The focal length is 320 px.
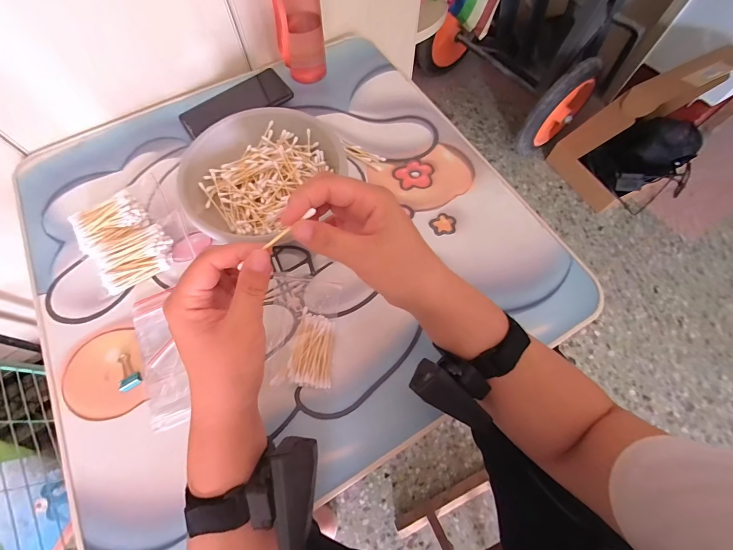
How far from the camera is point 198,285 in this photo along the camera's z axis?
0.721 ft

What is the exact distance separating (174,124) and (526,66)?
3.883ft

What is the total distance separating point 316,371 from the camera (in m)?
0.34

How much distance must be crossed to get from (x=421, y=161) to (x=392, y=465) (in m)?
0.68

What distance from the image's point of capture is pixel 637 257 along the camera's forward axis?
88.7 cm

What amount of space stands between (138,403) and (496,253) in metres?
0.43

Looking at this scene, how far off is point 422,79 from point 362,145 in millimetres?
887

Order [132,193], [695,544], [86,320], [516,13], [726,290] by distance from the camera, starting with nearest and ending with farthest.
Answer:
[695,544], [86,320], [132,193], [726,290], [516,13]

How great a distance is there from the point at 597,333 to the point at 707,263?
33.6cm

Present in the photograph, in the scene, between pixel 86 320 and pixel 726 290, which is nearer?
pixel 86 320

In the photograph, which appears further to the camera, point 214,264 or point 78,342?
point 78,342

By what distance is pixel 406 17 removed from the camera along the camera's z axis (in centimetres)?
61.4

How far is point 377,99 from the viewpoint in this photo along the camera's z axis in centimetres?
50.0

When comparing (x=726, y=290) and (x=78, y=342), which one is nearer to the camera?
(x=78, y=342)

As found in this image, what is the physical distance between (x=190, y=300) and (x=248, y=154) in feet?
0.90

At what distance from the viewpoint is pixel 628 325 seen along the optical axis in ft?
2.75

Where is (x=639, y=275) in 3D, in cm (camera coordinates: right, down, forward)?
(74.1, 0.2, 87.1)

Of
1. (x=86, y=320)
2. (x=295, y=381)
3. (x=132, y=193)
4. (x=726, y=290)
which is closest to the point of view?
(x=295, y=381)

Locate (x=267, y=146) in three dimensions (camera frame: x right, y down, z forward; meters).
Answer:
(-0.131, -0.172, 0.428)

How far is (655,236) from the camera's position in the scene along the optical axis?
88.4 cm

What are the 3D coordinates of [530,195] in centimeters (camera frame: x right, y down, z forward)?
(52.0, -25.1, 101.8)

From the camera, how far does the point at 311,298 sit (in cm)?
37.3

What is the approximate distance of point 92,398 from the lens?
1.079 ft
